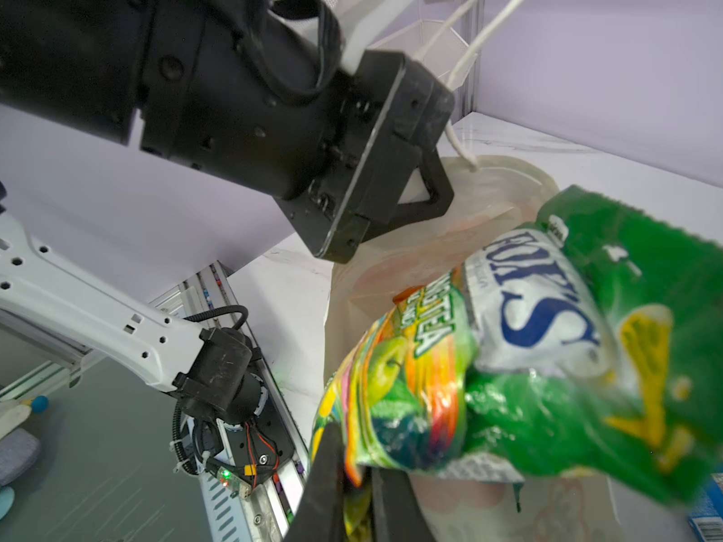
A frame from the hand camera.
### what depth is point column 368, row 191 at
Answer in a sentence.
The distance between the lens and point column 368, row 191 is 10.2 cm.

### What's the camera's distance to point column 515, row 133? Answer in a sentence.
From the lens, point column 515, row 133 is about 68.0 cm away.

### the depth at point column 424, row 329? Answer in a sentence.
In camera coordinates, point column 424, row 329 has a depth of 7.6 cm.

